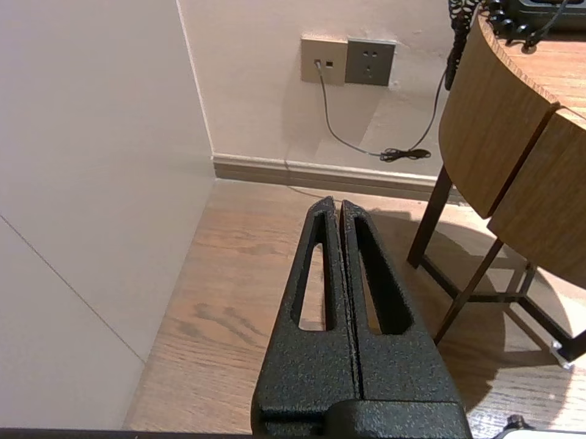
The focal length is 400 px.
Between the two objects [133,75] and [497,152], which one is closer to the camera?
[497,152]

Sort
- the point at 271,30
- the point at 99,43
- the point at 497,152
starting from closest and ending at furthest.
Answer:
1. the point at 497,152
2. the point at 99,43
3. the point at 271,30

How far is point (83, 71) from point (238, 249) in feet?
1.467

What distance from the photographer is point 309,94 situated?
763 millimetres

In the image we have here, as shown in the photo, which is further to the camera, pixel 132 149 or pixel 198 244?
pixel 198 244

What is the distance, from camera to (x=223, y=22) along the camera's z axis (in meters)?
0.683

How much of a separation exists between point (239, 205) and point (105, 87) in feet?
1.409

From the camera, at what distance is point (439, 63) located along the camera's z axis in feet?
2.225

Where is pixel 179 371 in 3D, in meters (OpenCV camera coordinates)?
(-0.190, 0.255, 0.666)

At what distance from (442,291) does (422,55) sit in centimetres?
44.2

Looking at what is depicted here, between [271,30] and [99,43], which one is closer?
[99,43]

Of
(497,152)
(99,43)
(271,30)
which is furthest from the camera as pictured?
(271,30)

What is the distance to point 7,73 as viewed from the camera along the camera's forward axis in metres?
0.374

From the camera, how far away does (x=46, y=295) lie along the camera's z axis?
448 mm

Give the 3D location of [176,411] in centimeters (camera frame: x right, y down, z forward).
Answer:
(-18.3, 30.3, 62.6)

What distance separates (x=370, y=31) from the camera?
65.4 centimetres

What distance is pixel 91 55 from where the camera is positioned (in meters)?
0.482

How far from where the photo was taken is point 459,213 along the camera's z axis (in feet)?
3.013

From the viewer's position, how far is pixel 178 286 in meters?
0.770

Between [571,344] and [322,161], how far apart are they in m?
0.577

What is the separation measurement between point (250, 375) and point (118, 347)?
21.1 centimetres

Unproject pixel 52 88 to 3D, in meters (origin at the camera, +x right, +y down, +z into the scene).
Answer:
(-0.254, -0.139, 0.429)

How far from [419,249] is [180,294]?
467 mm
